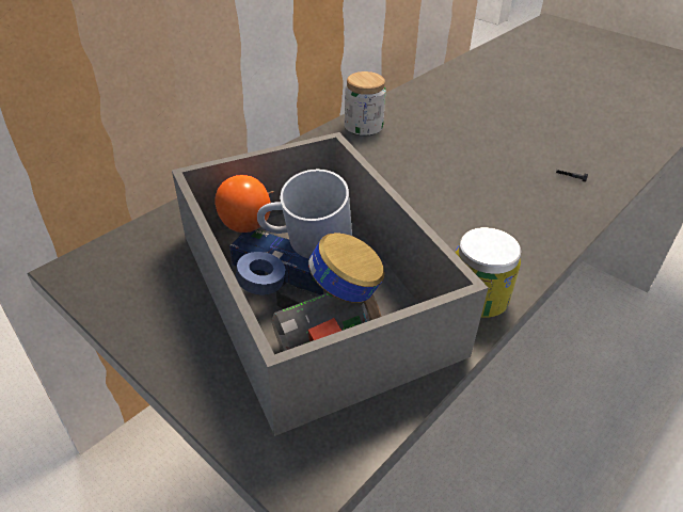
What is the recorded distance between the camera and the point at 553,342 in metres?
1.73

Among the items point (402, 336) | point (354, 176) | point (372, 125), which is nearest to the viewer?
point (402, 336)

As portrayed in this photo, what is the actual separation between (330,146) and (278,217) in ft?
0.46

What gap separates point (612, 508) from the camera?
53.34 inches

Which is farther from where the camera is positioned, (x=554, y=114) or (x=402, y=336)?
(x=554, y=114)

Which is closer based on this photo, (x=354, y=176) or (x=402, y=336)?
(x=402, y=336)

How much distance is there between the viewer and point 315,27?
1360mm

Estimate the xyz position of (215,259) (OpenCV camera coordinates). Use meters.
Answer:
(-0.146, 0.004, 0.680)

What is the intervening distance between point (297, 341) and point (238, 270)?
145mm

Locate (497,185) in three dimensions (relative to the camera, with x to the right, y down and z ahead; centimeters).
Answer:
(27.1, -12.3, 101.9)

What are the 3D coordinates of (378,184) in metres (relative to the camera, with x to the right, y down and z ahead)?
(0.051, -0.099, 0.806)

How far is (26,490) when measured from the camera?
136.2 centimetres

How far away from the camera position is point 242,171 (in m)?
0.86

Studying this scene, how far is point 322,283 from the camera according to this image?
65.1 centimetres

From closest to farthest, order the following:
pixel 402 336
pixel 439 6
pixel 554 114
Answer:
pixel 402 336, pixel 554 114, pixel 439 6

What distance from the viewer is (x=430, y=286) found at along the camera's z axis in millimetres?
750

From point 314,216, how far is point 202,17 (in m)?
0.54

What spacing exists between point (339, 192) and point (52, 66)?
54.2 centimetres

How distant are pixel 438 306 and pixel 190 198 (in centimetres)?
35.5

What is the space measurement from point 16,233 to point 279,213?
0.49 m

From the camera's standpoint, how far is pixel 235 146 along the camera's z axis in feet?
4.41

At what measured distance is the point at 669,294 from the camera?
1.89m
